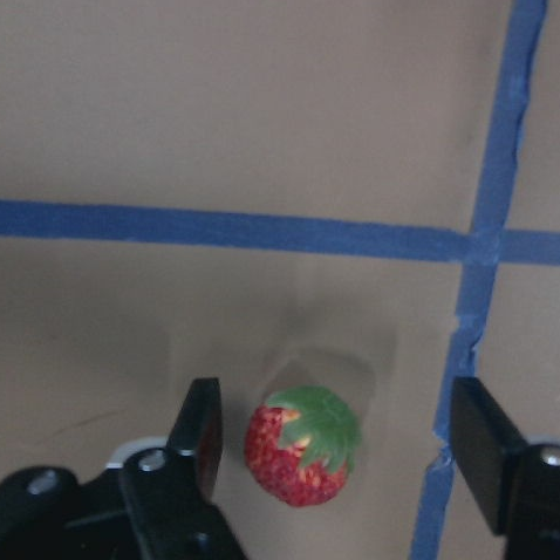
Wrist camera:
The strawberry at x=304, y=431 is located 0.8 in from the end effector's fingertips.
